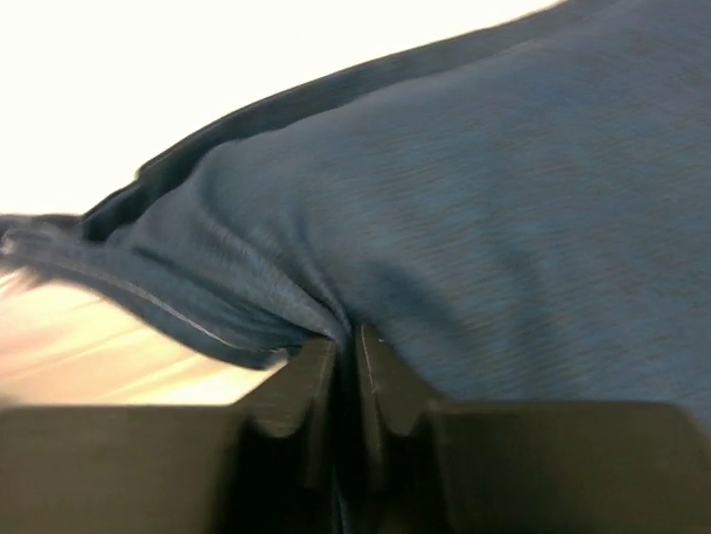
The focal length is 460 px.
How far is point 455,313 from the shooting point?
0.157 metres

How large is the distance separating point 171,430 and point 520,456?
2.5 cm

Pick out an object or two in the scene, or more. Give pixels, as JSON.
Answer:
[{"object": "navy pillowcase", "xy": [468, 222]}]

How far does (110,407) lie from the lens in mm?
34

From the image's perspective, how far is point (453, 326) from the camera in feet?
0.511

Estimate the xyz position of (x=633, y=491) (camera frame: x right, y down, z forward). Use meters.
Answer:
(0.018, 0.015, 0.030)

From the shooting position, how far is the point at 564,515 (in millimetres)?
29

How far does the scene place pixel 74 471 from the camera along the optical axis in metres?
0.031

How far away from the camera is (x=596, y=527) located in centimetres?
2.9

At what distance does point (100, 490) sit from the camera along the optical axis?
0.030m

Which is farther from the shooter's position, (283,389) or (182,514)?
(283,389)

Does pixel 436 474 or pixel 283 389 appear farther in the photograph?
pixel 283 389

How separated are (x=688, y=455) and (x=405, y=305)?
0.415ft

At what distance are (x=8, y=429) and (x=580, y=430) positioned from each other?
42 millimetres

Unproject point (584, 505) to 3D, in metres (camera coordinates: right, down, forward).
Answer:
(0.015, 0.015, 0.030)

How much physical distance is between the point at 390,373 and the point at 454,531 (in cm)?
6.9

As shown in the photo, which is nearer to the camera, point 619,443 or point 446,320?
point 619,443

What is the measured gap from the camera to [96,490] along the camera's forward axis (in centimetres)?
3.0
